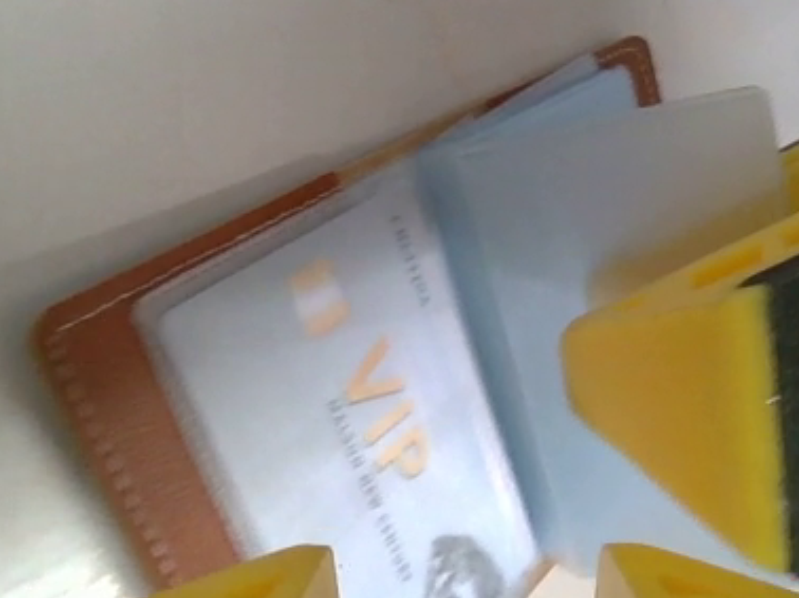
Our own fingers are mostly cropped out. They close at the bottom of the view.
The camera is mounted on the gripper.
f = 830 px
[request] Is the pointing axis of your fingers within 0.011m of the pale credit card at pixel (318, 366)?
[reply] No.
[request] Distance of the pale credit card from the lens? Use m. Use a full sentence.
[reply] The estimated depth of the pale credit card from the camera is 0.144m.
